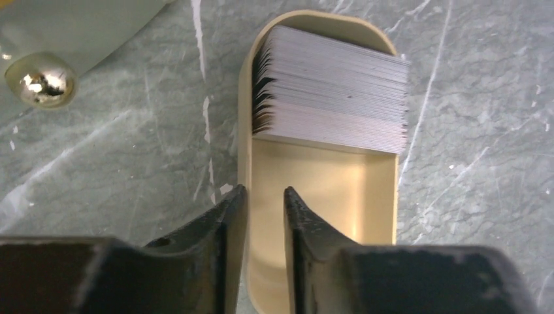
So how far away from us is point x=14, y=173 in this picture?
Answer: Roughly 163 mm.
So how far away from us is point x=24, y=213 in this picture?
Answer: Roughly 165 mm.
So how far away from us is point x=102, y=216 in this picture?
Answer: Roughly 177 mm.
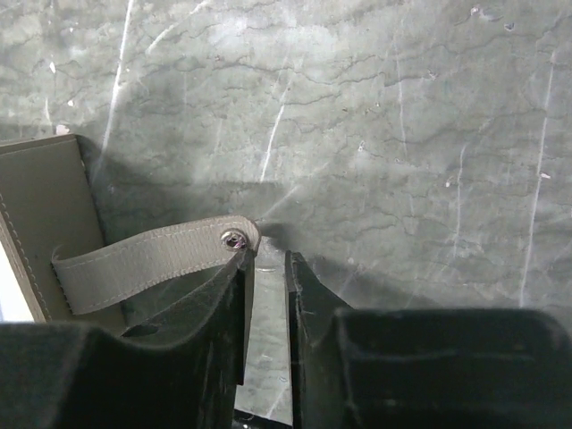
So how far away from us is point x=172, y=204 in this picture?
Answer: Roughly 175 mm.
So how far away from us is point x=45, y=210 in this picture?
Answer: Roughly 158 mm.
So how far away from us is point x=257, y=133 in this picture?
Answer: Roughly 151 mm.
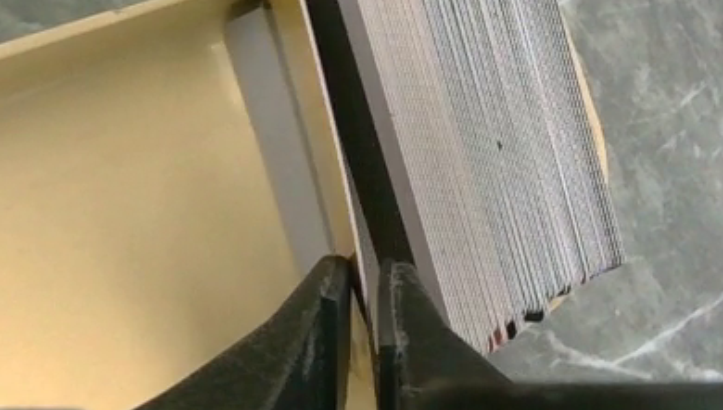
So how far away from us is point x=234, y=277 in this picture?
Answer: Roughly 203 mm.
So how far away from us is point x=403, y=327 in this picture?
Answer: Roughly 110 mm.
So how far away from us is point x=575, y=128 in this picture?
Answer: Roughly 188 mm.
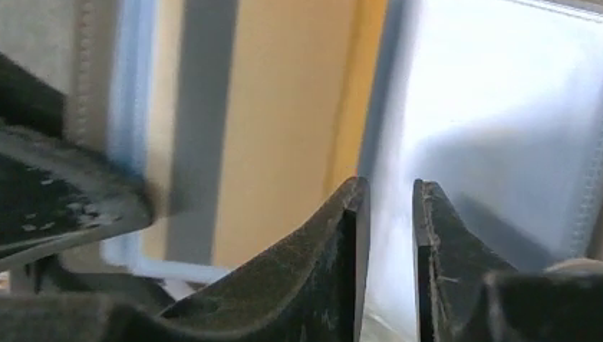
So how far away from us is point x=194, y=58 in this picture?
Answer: Roughly 153 mm.
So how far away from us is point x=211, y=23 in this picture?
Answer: Roughly 149 mm.
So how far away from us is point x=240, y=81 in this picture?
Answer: Roughly 155 mm.
